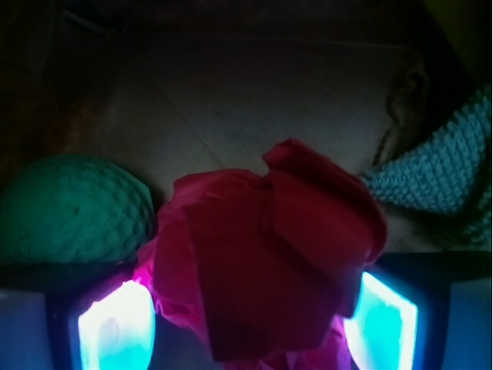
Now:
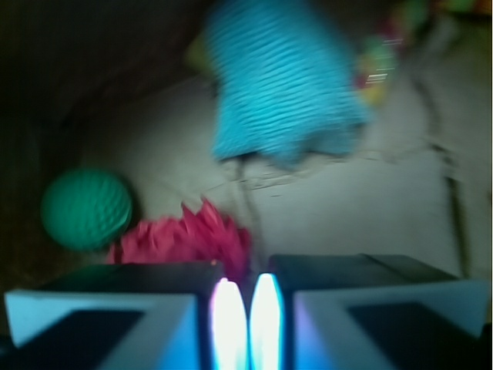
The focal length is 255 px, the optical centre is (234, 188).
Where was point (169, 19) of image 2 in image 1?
out of view
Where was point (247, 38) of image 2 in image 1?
moved
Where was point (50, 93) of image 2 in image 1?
out of view
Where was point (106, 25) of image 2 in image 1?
out of view
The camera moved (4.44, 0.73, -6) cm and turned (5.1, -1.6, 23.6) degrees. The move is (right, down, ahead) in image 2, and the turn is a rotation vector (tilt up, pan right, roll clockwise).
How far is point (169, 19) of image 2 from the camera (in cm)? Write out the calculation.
In image 1: out of view, so can't triangulate
Depth ≈ 11.1 cm
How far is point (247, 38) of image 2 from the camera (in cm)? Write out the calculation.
In image 1: it moved, so can't triangulate
Depth ≈ 8.7 cm
